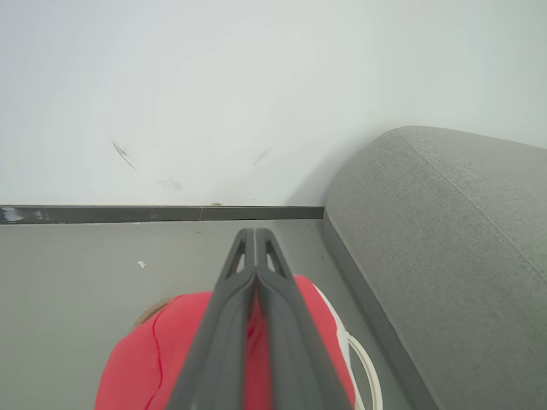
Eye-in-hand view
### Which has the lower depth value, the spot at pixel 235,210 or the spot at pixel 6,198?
The spot at pixel 6,198.

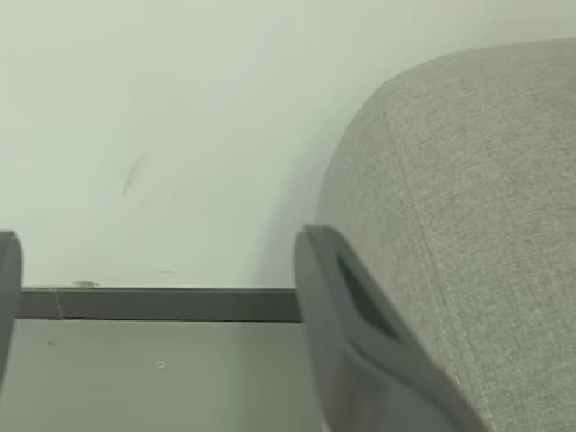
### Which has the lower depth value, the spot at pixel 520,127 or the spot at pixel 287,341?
The spot at pixel 520,127.

